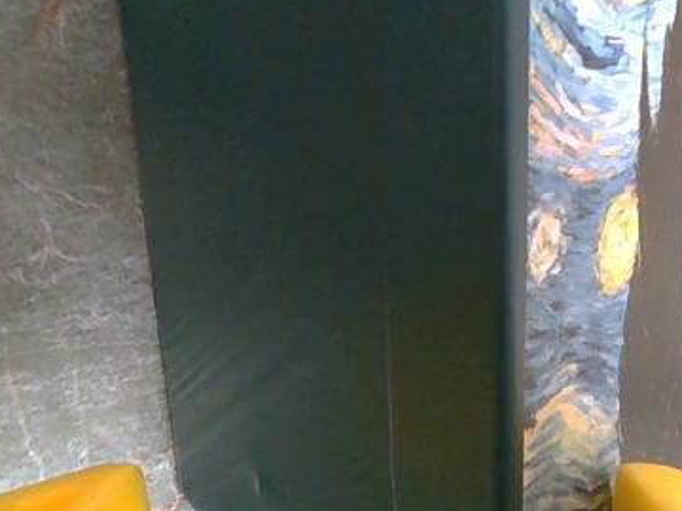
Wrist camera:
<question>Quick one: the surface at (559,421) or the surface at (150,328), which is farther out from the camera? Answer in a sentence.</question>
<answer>Out of the surface at (150,328) and the surface at (559,421), the one further from the camera is the surface at (150,328).</answer>
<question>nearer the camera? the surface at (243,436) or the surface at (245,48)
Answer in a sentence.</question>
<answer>Between the surface at (243,436) and the surface at (245,48), the one that comes first in depth is the surface at (245,48).</answer>
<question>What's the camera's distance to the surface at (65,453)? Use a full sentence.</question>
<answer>The distance between the camera and the surface at (65,453) comes out to 0.123 m.</answer>
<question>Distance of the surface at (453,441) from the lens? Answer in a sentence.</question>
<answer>Seen from the camera, the surface at (453,441) lies at a depth of 0.073 m.</answer>
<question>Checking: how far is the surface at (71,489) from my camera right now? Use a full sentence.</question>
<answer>The distance between the camera and the surface at (71,489) comes out to 0.085 m.</answer>
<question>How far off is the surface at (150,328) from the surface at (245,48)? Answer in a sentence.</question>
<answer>Measured in 3D, the distance from the surface at (245,48) to the surface at (150,328) is 0.061 m.</answer>
